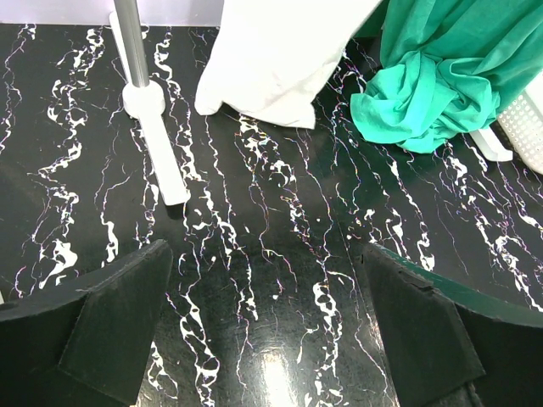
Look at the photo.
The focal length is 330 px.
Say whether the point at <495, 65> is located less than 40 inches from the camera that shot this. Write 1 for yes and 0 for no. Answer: 1
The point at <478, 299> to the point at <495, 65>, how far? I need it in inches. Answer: 22.6 inches
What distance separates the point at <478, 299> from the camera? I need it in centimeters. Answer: 8.3 centimeters
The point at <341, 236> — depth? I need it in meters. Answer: 0.463 meters
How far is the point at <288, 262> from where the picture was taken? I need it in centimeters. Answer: 43.2 centimeters
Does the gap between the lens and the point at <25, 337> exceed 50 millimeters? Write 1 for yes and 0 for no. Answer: 1
